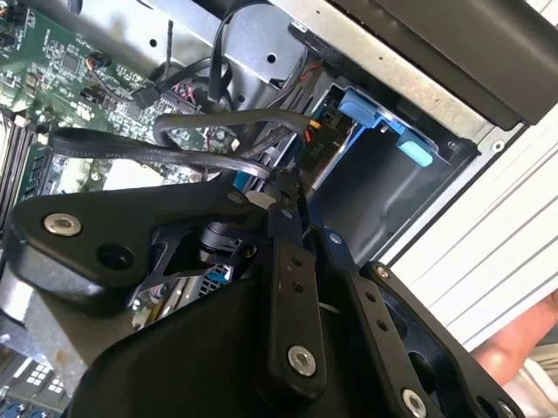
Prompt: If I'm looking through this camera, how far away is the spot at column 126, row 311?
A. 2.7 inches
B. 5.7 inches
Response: A

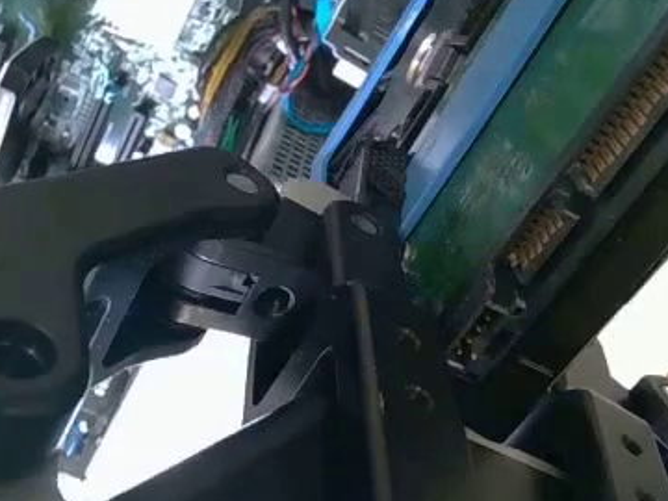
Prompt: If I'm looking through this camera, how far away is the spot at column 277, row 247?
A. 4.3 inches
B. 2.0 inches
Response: A

